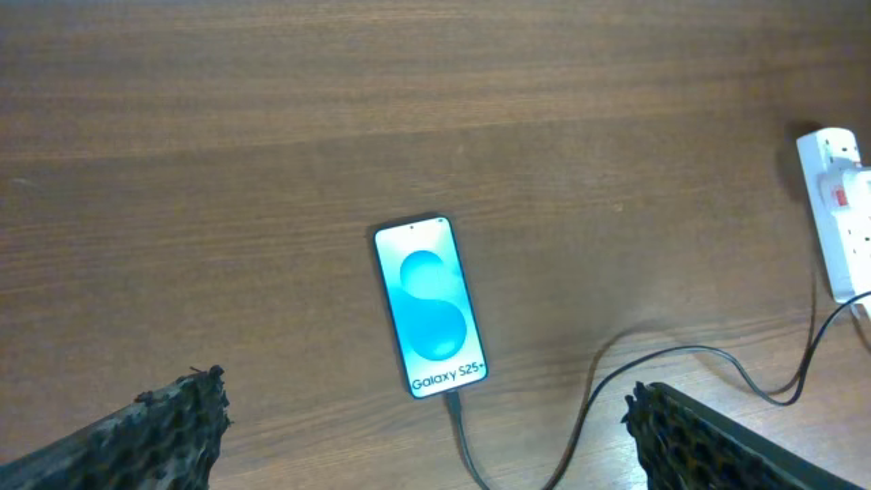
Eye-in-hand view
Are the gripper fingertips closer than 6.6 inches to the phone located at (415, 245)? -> No.
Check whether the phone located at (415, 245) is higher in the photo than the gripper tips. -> Yes.
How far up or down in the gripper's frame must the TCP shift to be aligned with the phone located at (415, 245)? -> 4.3 inches down.
